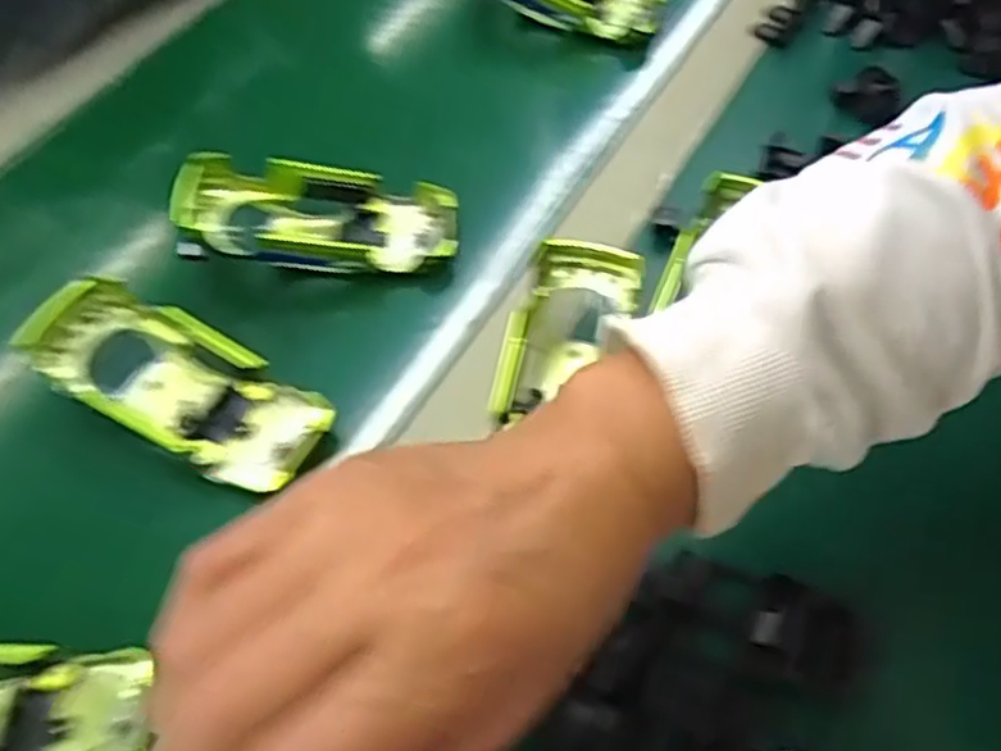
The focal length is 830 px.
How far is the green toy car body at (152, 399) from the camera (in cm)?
39.2
